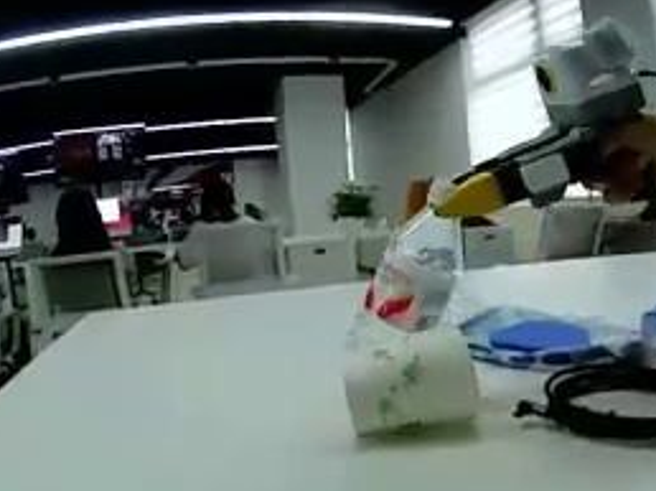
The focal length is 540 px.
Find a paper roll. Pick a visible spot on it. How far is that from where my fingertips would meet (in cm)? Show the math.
Where the fingertips would meet: at (374, 489), depth ≈ 12.4 cm
Paper roll: at (405, 380), depth ≈ 33.9 cm
Ahead = object depth - fingertip depth = 33.9 - 12.4 = 21.5 cm
Right of the fingertips ≈ 1.6 cm
Down from the fingertips ≈ 1.2 cm
Distance = sqrt(ahead^2 + right^2 + down^2) = sqrt(21.5^2 + 1.6^2 + 1.2^2) = 21.6 cm
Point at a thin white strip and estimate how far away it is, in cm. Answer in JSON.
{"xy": [321, 13], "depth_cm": 450.1}
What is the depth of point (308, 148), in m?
5.828
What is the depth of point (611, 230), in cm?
279.6
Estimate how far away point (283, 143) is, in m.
5.735
